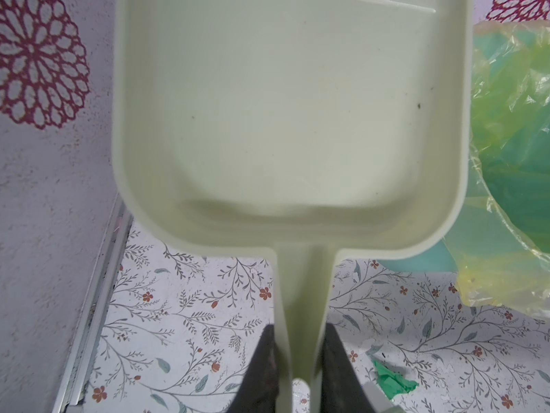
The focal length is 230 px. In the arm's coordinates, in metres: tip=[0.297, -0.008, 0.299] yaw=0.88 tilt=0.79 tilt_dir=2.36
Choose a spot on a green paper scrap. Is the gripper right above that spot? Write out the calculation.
Green paper scrap: pixel (392, 383)
Where the gripper would land: (296, 339)
Gap right in the image ≈ 0.175 m
Gap up in the image ≈ -0.111 m
Image right, in the arm's axes = (cos(yaw), sin(yaw)) = (cos(0.88), sin(0.88)) = (0.637, 0.771)
Image up, in the arm's axes = (-sin(yaw), cos(yaw)) = (-0.771, 0.637)
Move = gap right × image right + gap up × image up = 0.175 × (0.637, 0.771) + (-0.111) × (-0.771, 0.637) = (0.197, 0.064) m
Goal = tip + move = (0.297, -0.008) + (0.197, 0.064) = (0.494, 0.056) m
Length of the move = √(0.197² + 0.064²) = 0.207 m
Lined up (within 0.02 m)? 0.207 ≥ 0.02, so no
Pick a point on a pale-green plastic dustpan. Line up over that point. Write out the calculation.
Pale-green plastic dustpan: pixel (292, 114)
Where the gripper would land: (296, 339)
Gap right in the image ≈ -0.005 m
Gap up in the image ≈ 0.086 m
Image right, in the arm's axes = (cos(yaw), sin(yaw)) = (cos(0.88), sin(0.88)) = (0.637, 0.771)
Image up, in the arm's axes = (-sin(yaw), cos(yaw)) = (-0.771, 0.637)
Move = gap right × image right + gap up × image up = -0.005 × (0.637, 0.771) + 0.086 × (-0.771, 0.637) = (-0.069, 0.051) m
Goal = tip + move = (0.297, -0.008) + (-0.069, 0.051) = (0.228, 0.043) m
Length of the move = √((-0.069)² + 0.051²) = 0.086 m
Lined up to begin with (within 0.02 m)? 0.086 ≥ 0.02, so no
